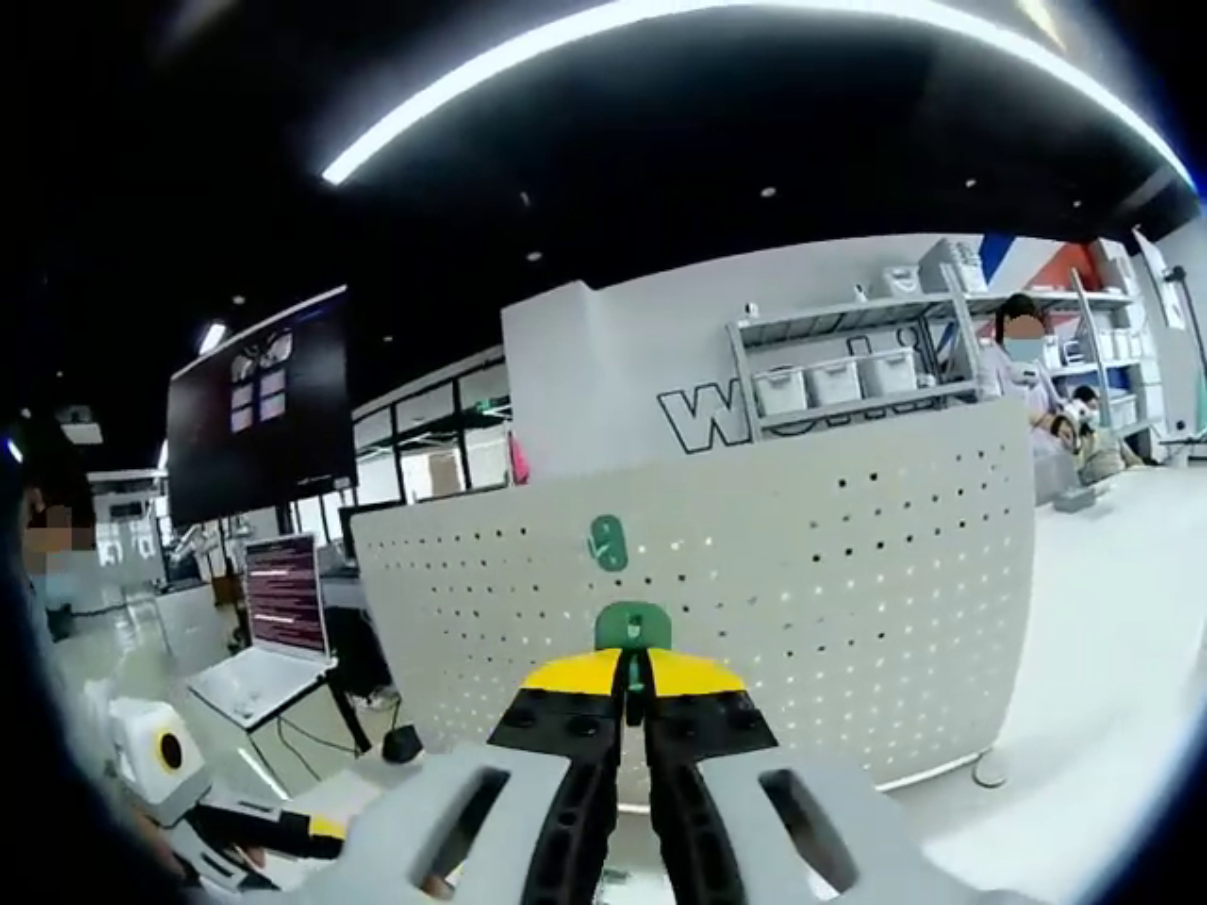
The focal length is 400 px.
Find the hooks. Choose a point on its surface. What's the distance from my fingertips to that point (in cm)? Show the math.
Where the fingertips would meet: at (658, 626), depth ≈ 12.8 cm
Hooks: at (608, 543), depth ≈ 30.6 cm
Ahead = object depth − fingertip depth = 30.6 − 12.8 = 17.8 cm
Right of the fingertips ≈ -2.5 cm
Down from the fingertips ≈ 0.7 cm
Distance = √(ahead² + right² + down²) = √(17.8² + (-2.5)² + 0.7²) = 18.0 cm
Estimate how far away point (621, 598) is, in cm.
30.6
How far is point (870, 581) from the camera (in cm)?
25.0
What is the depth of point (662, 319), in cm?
277.8
